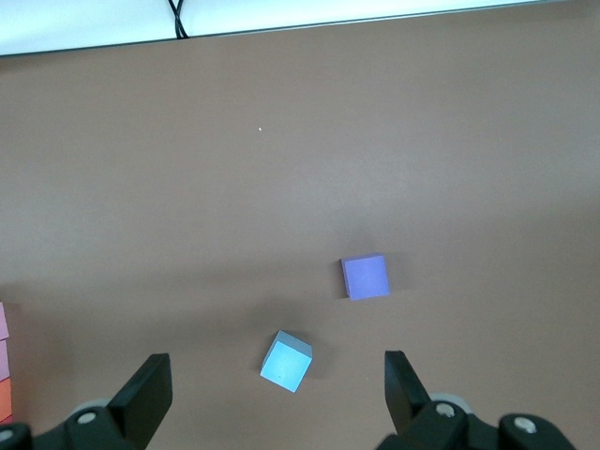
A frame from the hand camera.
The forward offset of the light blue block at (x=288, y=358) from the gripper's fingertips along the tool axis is 0.365 m.
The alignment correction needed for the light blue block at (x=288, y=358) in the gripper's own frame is 0.007 m to the left and 0.184 m down.
